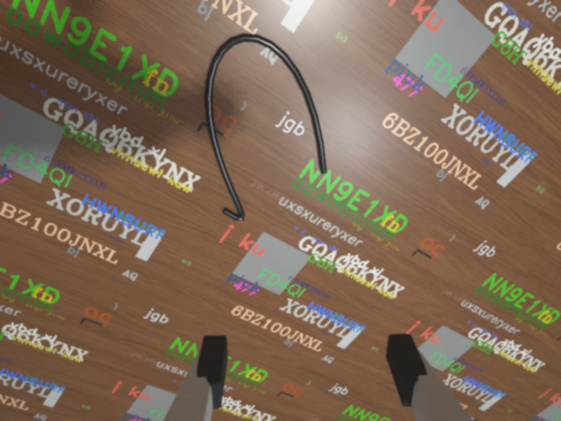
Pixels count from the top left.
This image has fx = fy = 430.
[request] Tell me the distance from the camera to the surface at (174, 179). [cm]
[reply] 39.0 centimeters
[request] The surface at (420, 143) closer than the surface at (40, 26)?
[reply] no
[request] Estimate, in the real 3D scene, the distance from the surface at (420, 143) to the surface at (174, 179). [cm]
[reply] 22.7 centimeters
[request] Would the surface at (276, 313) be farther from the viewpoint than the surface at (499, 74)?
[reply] yes
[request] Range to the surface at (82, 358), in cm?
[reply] 49.0 centimeters
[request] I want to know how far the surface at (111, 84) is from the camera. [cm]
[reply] 34.4 centimeters
